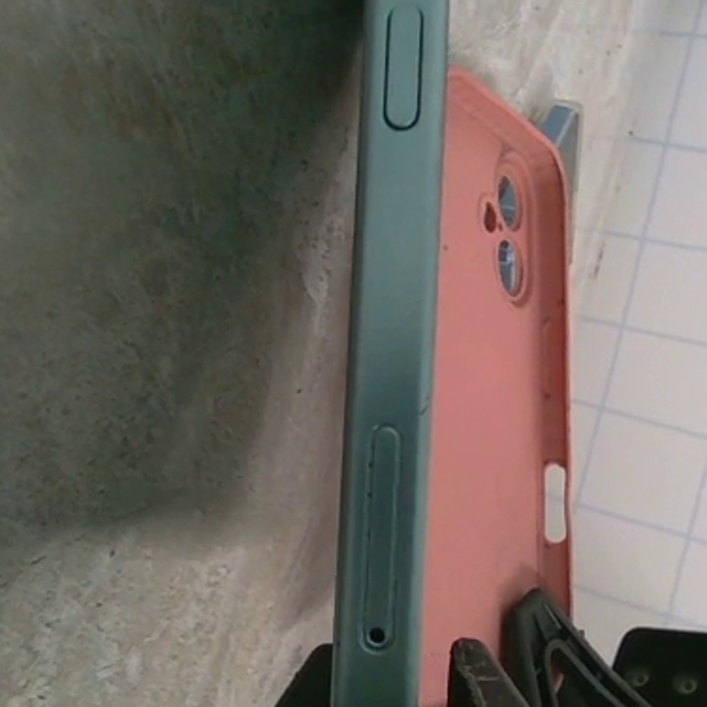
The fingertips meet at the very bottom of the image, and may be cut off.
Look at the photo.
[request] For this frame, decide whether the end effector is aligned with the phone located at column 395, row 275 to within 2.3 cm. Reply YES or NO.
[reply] NO
